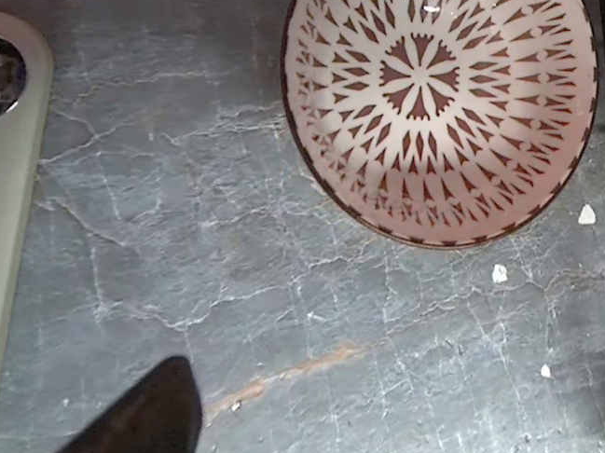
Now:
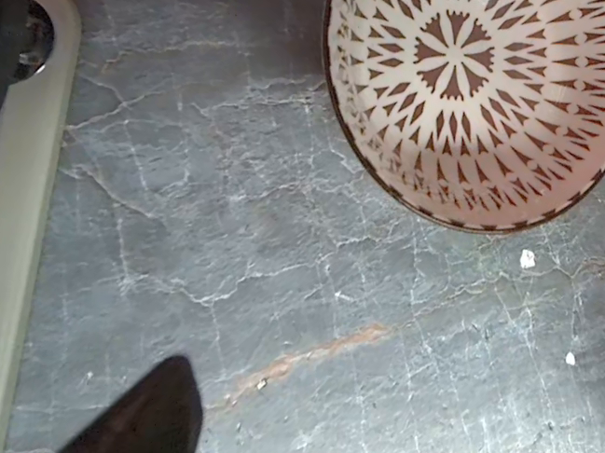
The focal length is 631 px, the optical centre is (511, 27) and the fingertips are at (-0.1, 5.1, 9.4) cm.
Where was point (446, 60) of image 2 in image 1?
[412, 81]
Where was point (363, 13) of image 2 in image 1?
[325, 39]
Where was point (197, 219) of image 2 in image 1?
[169, 246]
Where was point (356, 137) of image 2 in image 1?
[315, 160]
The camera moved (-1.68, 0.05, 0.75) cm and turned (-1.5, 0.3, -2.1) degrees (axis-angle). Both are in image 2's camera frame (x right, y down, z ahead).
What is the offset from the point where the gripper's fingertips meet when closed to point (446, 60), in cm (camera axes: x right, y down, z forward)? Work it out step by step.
In image 1: (412, 81)
Lens distortion: small
With the camera's turn undone = (412, 81) rotated by (1.5, -0.3, 2.1) degrees = (407, 61)
Parallax in x = 407 − 446 = -39 px
Pixels from centre = 407 − 511 = -104 px
Depth = (focal length × move right − pixels from centre × move ahead) ÷ parallax = (631 × (-1.68) − (-104) × 0.75) ÷ (-39) = (-1060.08 − (-78)) ÷ (-39) = -982.08 ÷ (-39) = 25.2 cm
Right of the camera = (x − centre x) × depth ÷ focal length = (446 − 511) × 25.2 ÷ 631 = -2.6 cm
Down from the camera = (y − centre y) × depth ÷ focal length = (60 − 27) × 25.2 ÷ 631 = 1.3 cm
From the fingertips = (right, down, depth) − fingertips = (-2.6, 1.3, 25.2) − (-0.1, 5.1, 9.4) = (-2.5, -3.8, 15.8) cm
Between the fingers? no
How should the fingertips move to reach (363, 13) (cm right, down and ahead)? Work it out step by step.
In image 1: (325, 39)
Lens distortion: small
With the camera's turn undone = (325, 39) rotated by (1.5, -0.3, 2.1) degrees = (321, 16)
Parallax in x = 321 − 363 = -42 px
Pixels from centre = 321 − 511 = -190 px
Depth = (focal length × move right − pixels from centre × move ahead) ÷ parallax = (631 × (-1.68) − (-190) × 0.75) ÷ (-42) = (-1060.08 − (-142.5)) ÷ (-42) = -917.58 ÷ (-42) = 21.8 cm
Right of the camera = (x − centre x) × depth ÷ focal length = (363 − 511) × 21.8 ÷ 631 = -5.1 cm
Down from the camera = (y − centre y) × depth ÷ focal length = (13 − 27) × 21.8 ÷ 631 = -0.5 cm
From the fingertips = (right, down, depth) − fingertips = (-5.1, -0.5, 21.8) − (-0.1, 5.1, 9.4) = (-5.0, -5.6, 12.4) cm
Between the fingers? no
